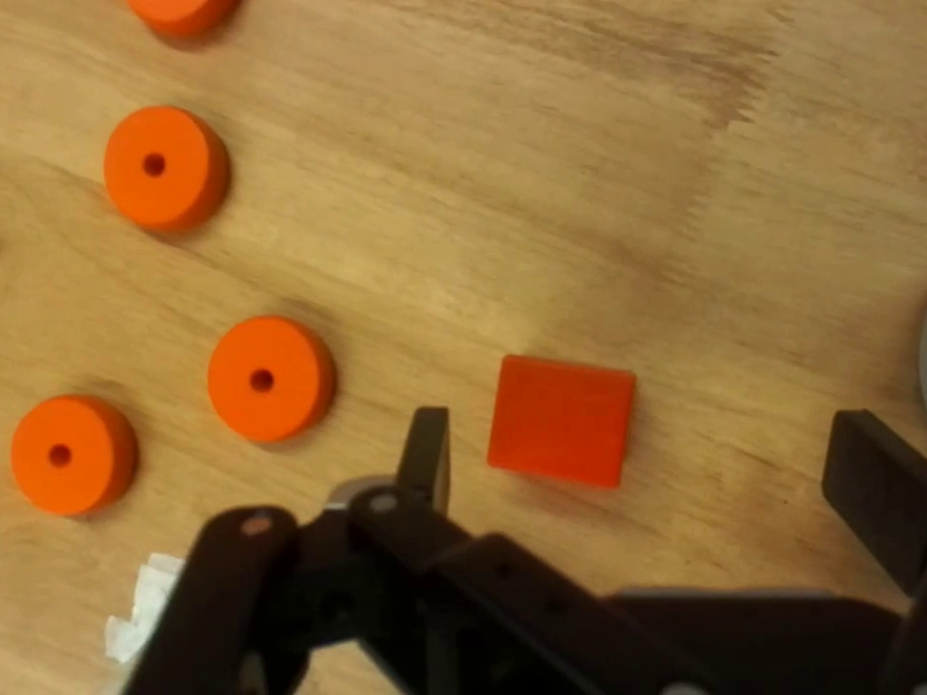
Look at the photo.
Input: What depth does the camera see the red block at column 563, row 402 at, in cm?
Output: Somewhere near 17.0 centimeters.
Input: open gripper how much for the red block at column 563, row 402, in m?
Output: It's about 0.032 meters across.
